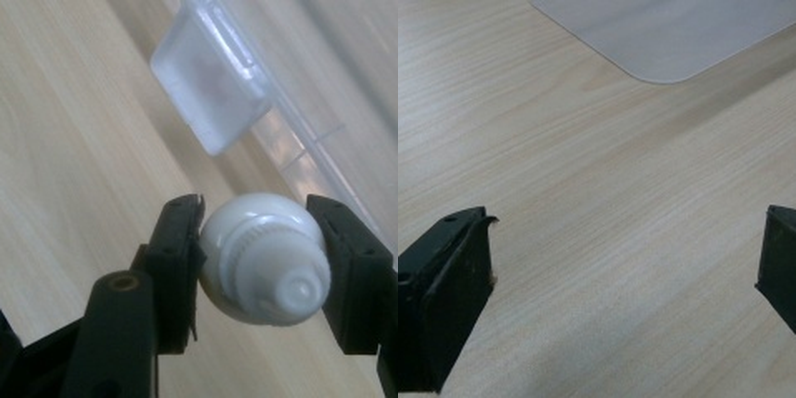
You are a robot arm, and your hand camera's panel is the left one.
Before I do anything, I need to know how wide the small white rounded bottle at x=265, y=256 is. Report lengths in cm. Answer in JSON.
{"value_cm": 2.7}
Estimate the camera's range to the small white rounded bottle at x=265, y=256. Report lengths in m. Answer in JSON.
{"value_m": 0.071}
